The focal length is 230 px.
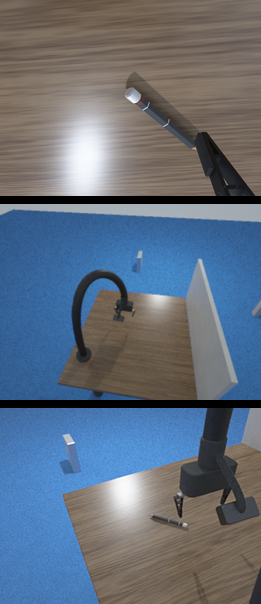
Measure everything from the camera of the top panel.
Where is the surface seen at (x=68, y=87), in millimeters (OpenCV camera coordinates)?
(-49, -8, 173)

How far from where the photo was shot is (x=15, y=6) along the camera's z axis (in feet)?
0.426

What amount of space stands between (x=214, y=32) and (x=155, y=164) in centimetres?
15.5

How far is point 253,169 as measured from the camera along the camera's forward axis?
269mm

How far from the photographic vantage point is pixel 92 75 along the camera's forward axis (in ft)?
0.550

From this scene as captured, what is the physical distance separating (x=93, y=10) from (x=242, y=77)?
0.391ft

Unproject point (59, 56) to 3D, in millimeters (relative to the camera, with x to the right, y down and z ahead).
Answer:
(-50, -29, 155)

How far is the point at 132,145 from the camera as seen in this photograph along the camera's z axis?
8.98 inches

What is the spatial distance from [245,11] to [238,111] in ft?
0.293

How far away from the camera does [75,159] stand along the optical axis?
0.240m

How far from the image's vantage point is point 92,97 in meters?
0.182

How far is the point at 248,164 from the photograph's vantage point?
0.262 metres

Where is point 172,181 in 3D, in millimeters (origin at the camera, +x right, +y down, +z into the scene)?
(51, 101, 281)

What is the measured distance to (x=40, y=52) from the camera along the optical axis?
15.1 cm

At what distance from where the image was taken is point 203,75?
0.574 feet

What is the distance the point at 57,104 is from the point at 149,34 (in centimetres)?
9.2
